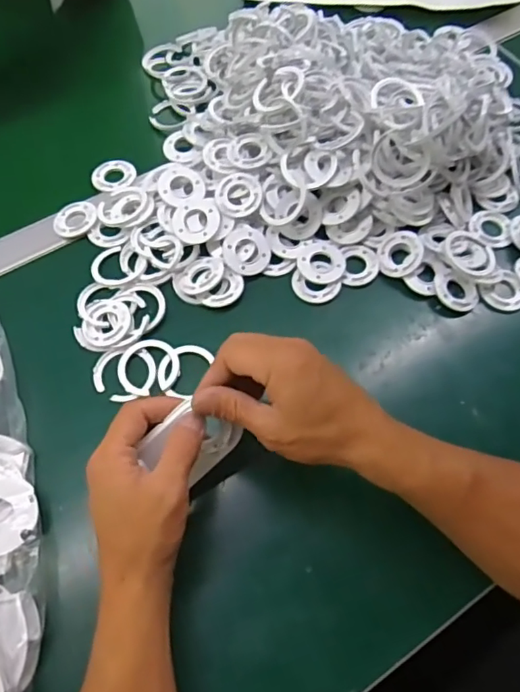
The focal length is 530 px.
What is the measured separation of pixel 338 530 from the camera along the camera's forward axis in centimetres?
39.5

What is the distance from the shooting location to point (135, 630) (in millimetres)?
315

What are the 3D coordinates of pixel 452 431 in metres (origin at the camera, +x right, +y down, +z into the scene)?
(0.159, 0.071, 0.433)

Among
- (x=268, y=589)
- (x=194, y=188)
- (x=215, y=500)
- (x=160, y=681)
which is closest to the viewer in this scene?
(x=160, y=681)

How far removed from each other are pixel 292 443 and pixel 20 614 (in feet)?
0.703

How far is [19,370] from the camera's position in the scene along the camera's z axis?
0.453m

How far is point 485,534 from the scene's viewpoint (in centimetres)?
33.7

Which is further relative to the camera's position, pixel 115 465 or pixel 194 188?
pixel 194 188

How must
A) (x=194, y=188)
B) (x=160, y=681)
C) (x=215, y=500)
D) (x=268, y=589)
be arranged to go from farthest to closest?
(x=194, y=188)
(x=215, y=500)
(x=268, y=589)
(x=160, y=681)

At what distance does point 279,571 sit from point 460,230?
1.163 feet

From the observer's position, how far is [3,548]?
1.219 ft

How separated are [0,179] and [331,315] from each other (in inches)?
20.29

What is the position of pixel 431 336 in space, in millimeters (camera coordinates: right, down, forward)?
(152, -9, 465)

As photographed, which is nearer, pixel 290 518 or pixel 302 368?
pixel 302 368

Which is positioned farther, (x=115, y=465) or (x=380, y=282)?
(x=380, y=282)

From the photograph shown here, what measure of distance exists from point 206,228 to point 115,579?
0.980ft

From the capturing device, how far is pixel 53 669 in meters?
0.369

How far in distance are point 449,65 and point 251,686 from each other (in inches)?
23.47

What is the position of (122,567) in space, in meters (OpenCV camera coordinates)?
(-0.083, 0.135, 0.321)

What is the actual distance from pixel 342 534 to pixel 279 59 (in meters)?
0.433

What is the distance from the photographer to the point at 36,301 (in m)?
0.476

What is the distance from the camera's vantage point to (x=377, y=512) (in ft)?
1.301

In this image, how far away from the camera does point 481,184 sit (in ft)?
1.762
